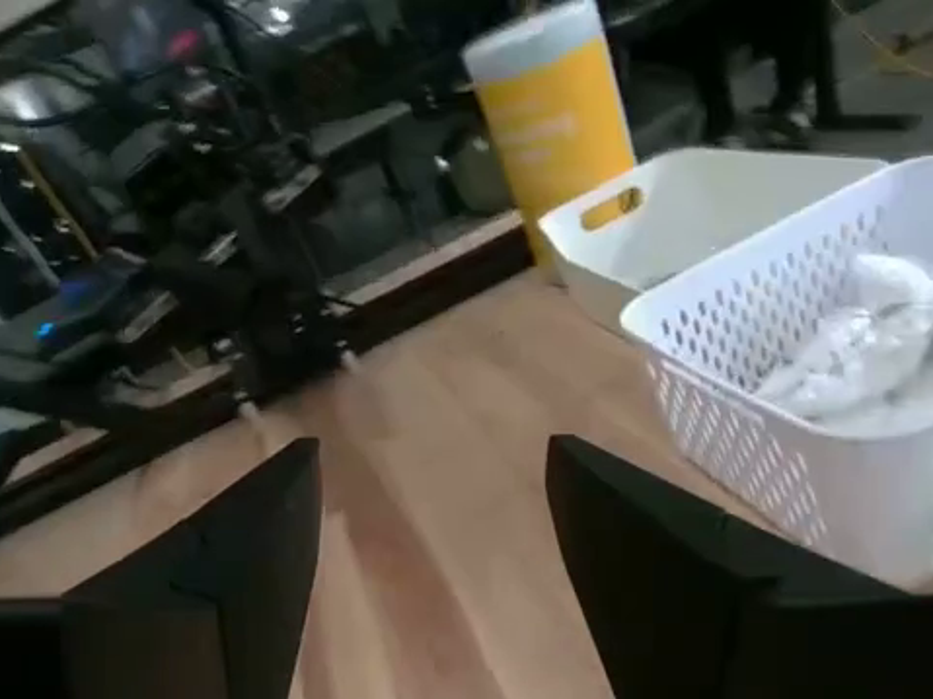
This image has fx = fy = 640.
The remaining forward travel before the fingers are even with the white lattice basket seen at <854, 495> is 87 millimeters.
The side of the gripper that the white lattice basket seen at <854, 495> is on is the right.
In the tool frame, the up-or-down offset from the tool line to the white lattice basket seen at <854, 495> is 65 millimeters down.
